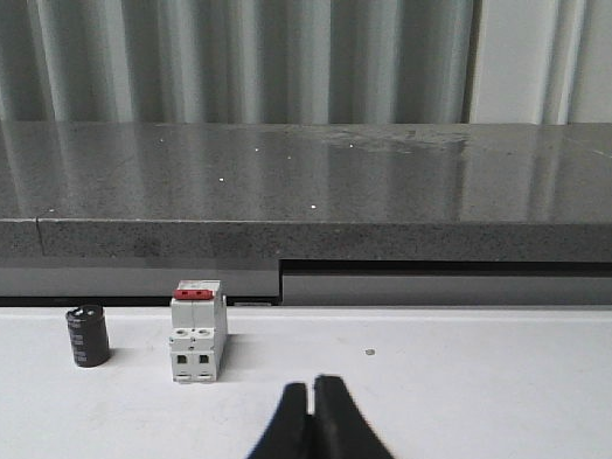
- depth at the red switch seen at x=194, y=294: 462 millimeters
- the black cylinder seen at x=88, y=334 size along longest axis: 53 millimeters
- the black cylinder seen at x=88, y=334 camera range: 480 millimeters
